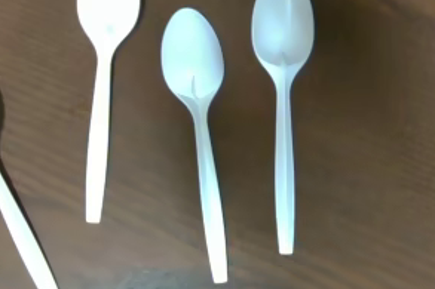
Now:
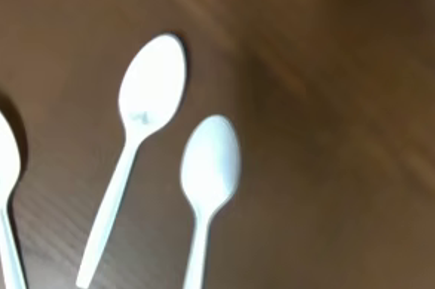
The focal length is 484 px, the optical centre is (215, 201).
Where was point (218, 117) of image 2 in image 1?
[186, 10]
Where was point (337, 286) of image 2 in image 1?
[365, 148]
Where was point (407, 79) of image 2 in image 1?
out of view
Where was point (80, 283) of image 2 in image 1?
[91, 219]
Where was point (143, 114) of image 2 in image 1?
[107, 27]
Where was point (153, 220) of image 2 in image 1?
[148, 131]
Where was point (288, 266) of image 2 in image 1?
[305, 140]
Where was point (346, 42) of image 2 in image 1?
out of view
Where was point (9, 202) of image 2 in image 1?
out of view
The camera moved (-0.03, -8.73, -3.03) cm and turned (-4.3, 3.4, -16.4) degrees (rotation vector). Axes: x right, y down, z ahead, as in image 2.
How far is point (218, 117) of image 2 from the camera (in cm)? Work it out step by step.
In image 1: (186, 10)
Lens distortion: small
Corrected for the turn = (186, 10) rotated by (4.3, -3.4, 16.4) degrees = (218, -38)
Disparity in y = -38 − 117 = -155 px
Pixels from centre = -38 − 201 = -239 px
Depth = (focal length × move down − pixels from centre × move ahead) ÷ disparity = (484 × (-8.73) − (-239) × (-3.03)) ÷ (-155) = (-4225.32 − 724.17) ÷ (-155) = -4949.49 ÷ (-155) = 31.9 cm
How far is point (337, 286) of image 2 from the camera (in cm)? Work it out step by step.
In image 1: (365, 148)
Lens distortion: small
Corrected for the turn = (365, 148) rotated by (4.3, -3.4, 16.4) degrees = (349, 153)
Disparity in y = 153 − 286 = -133 px
Pixels from centre = 153 − 201 = -48 px
Depth = (focal length × move down − pixels from centre × move ahead) ÷ disparity = (484 × (-8.73) − (-48) × (-3.03)) ÷ (-133) = (-4225.32 − 145.44) ÷ (-133) = -4370.76 ÷ (-133) = 32.9 cm
